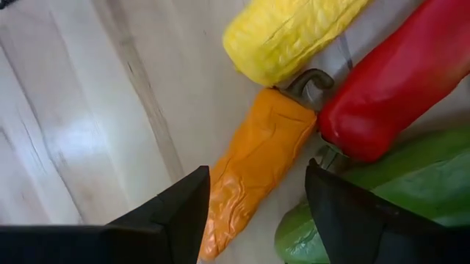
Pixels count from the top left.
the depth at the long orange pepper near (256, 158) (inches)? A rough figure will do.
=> 5
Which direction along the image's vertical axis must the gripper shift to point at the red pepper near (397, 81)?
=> up
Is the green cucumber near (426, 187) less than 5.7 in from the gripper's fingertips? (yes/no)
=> yes
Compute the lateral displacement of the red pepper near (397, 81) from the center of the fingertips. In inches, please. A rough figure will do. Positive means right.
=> 2
